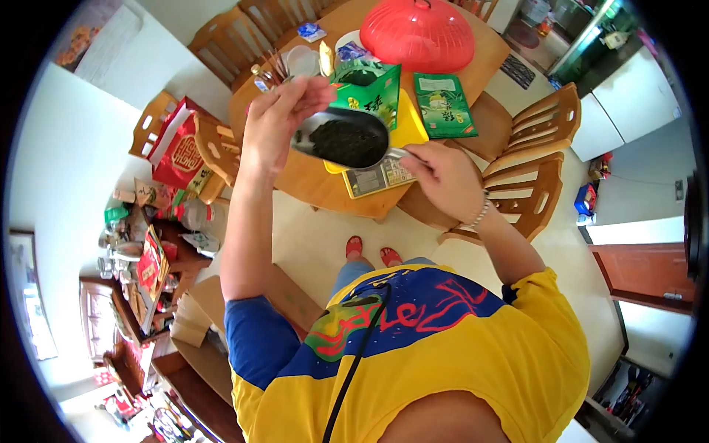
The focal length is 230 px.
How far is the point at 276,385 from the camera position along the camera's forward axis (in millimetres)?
174

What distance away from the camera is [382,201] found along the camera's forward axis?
67.7 cm

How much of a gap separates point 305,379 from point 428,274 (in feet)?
0.93

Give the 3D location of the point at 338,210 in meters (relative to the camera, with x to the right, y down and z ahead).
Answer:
(-0.056, -0.044, 0.700)

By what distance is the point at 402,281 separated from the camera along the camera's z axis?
395mm

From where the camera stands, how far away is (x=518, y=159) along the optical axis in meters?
0.75

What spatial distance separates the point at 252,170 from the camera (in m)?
0.22

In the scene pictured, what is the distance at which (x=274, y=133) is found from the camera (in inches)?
8.04

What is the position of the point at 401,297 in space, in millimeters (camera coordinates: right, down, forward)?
(72, 116, 343)

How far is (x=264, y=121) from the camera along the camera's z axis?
0.20 meters

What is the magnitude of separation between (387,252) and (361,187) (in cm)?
78.8

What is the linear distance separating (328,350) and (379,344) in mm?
65

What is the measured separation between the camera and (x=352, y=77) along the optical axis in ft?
1.25

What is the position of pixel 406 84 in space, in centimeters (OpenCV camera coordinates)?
(17.9, -51.0, 69.2)

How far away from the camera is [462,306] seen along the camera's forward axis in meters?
0.26

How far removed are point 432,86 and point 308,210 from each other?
43.45 inches

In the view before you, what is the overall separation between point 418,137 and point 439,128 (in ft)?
0.47
